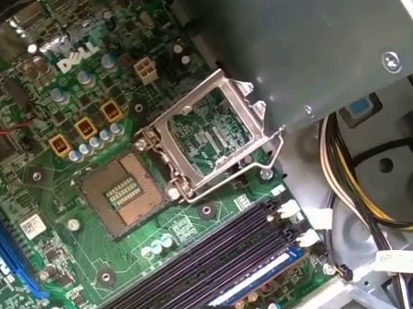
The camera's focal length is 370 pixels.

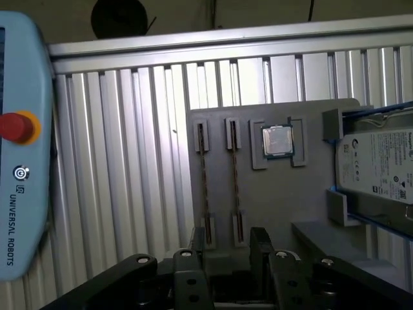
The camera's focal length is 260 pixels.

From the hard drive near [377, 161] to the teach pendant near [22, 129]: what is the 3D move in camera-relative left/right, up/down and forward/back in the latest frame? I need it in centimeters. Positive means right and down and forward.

(-34.0, -3.2, 2.7)

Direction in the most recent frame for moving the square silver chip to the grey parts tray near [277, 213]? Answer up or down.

down

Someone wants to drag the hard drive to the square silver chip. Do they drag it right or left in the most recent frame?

left

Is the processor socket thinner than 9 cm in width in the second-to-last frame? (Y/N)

Y.

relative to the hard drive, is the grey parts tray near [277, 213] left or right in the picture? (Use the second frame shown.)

left

